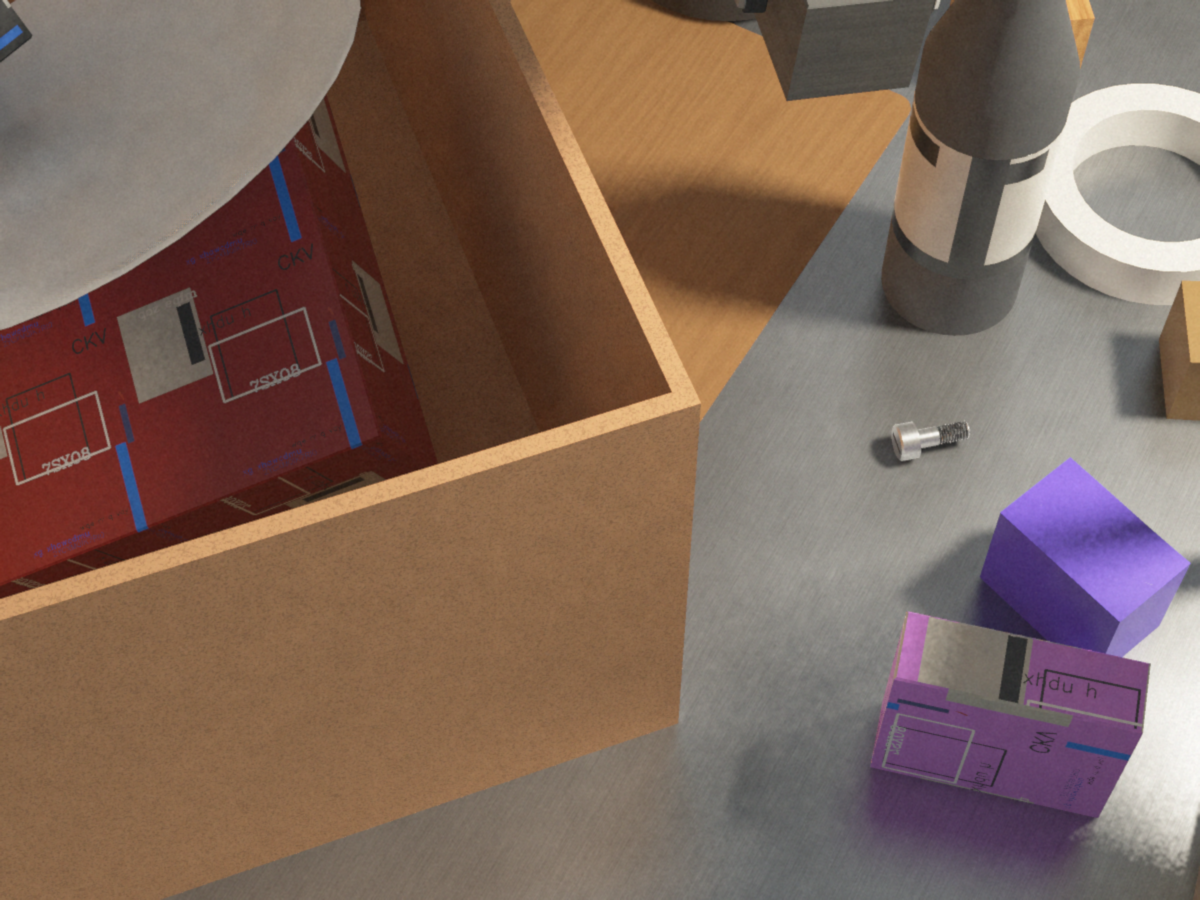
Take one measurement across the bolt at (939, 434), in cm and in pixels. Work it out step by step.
True size: about 3.3 cm
Endpoints: (892, 443), (968, 430)
Size in pixels = sqrt((968 - 892)^2 + (443 - 430)^2) = 77 px
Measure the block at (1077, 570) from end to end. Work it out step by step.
True size: about 6.1 cm
Endpoints: (1030, 624), (1130, 511)
Size in pixels = sqrt((1130 - 1030)^2 + (624 - 511)^2) = 151 px
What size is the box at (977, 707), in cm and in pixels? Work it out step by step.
True size: about 8.7 cm
Endpoints: (886, 687), (1137, 743)
Size in pixels = sqrt((1137 - 886)^2 + (743 - 687)^2) = 257 px
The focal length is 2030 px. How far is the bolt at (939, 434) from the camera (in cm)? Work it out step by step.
Depth = focal length * true size / size in pixels = 2030 * 3.3 / 77 = 87.0 cm
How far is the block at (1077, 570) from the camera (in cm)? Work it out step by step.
Depth = focal length * true size / size in pixels = 2030 * 6.1 / 151 = 82.0 cm
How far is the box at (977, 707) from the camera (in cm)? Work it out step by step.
Depth = focal length * true size / size in pixels = 2030 * 8.7 / 257 = 68.7 cm
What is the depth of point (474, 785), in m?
0.757
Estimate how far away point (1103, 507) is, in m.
0.770
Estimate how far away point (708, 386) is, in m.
0.861
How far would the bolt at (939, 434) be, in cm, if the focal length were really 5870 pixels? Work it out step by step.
Depth = focal length * true size / size in pixels = 5870 * 3.3 / 77 = 251.6 cm
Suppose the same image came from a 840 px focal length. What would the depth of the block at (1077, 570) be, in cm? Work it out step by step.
Depth = focal length * true size / size in pixels = 840 * 6.1 / 151 = 33.9 cm
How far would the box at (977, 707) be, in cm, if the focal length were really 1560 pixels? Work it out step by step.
Depth = focal length * true size / size in pixels = 1560 * 8.7 / 257 = 52.8 cm
